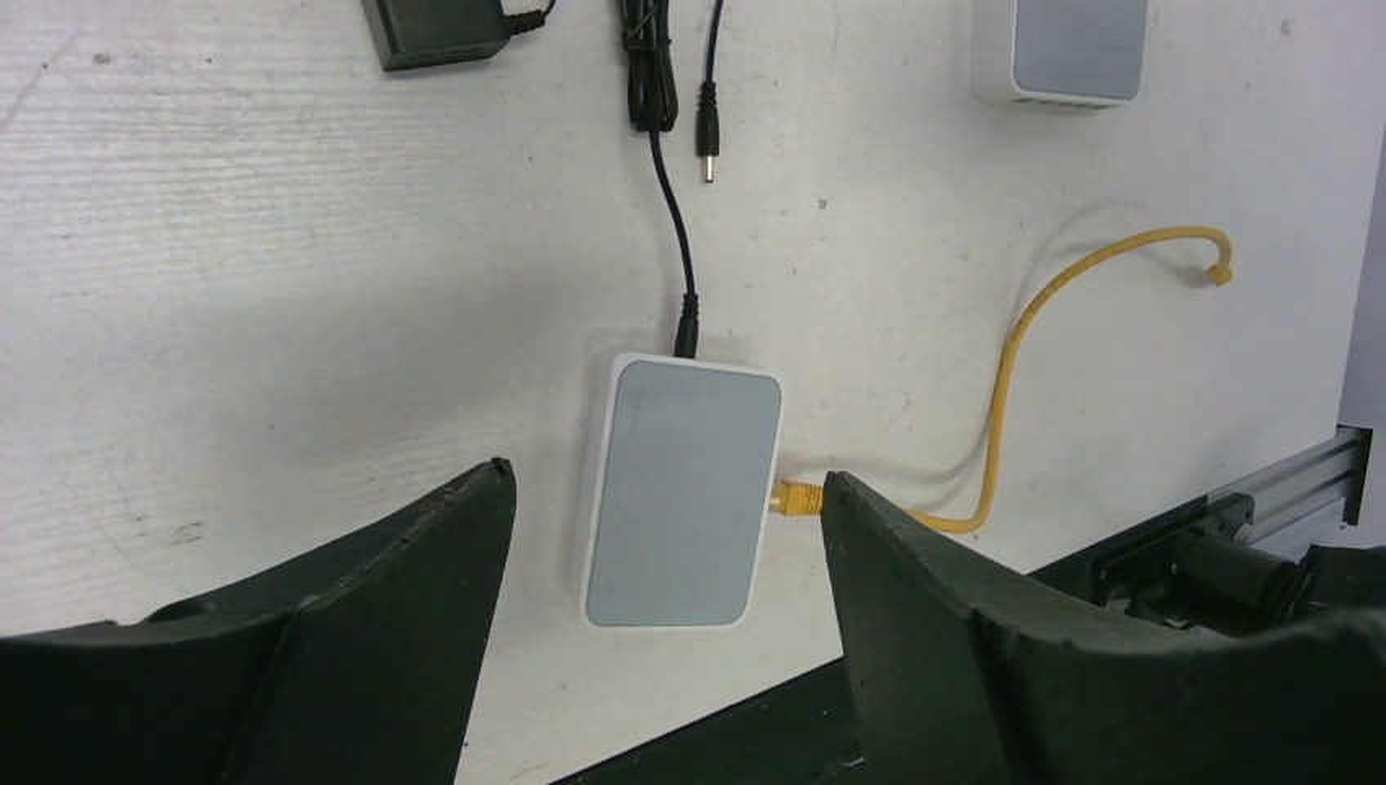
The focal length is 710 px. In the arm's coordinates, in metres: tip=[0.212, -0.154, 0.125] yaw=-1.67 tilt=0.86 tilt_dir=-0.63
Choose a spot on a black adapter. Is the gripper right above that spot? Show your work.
Black adapter: pixel (425, 31)
Spot straight below the gripper: (508, 397)
Offset right in the picture ≈ -0.027 m
Offset up in the picture ≈ 0.110 m
Picture right, in the arm's axes = (cos(yaw), sin(yaw)) = (cos(-1.67), sin(-1.67)) = (-0.099, -0.995)
Picture up, in the arm's axes = (-sin(yaw), cos(yaw)) = (0.995, -0.099)
Move = offset right × picture right + offset up × picture up = -0.027 × (-0.099, -0.995) + 0.110 × (0.995, -0.099) = (0.112, 0.016) m
Goal = tip + move = (0.212, -0.154) + (0.112, 0.016) = (0.324, -0.138) m
Distance to move = √(0.112² + 0.016²) = 0.113 m
Lined up (within 0.02 m)? 0.113 ≥ 0.02, so no
